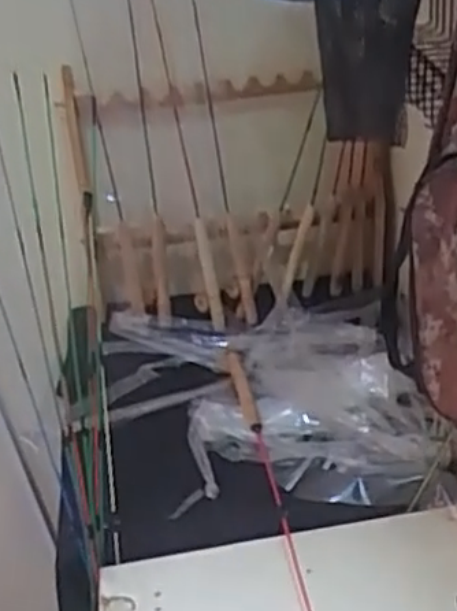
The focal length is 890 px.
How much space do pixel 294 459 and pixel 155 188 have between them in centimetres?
49.3

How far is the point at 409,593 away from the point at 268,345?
1.554ft

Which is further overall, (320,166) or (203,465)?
(320,166)

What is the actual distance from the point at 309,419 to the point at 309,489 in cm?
11.2

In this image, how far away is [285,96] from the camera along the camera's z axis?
4.426 ft

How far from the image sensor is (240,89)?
1364mm

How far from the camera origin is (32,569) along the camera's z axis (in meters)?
1.707

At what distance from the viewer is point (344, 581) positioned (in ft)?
3.127

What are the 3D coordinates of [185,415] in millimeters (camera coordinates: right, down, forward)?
(-57, 149, 1193)

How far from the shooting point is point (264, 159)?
137.1 centimetres

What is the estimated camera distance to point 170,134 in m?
1.336

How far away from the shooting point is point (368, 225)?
57.68 inches

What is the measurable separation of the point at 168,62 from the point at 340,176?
0.275 metres

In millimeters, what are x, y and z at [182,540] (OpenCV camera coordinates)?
(-54, 272, 1010)

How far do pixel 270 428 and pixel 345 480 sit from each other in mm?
140

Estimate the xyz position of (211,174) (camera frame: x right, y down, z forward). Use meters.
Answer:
(-0.021, -0.183, 1.341)

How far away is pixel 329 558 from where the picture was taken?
0.975m

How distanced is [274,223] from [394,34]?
48.1 centimetres

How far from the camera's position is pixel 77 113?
1351mm
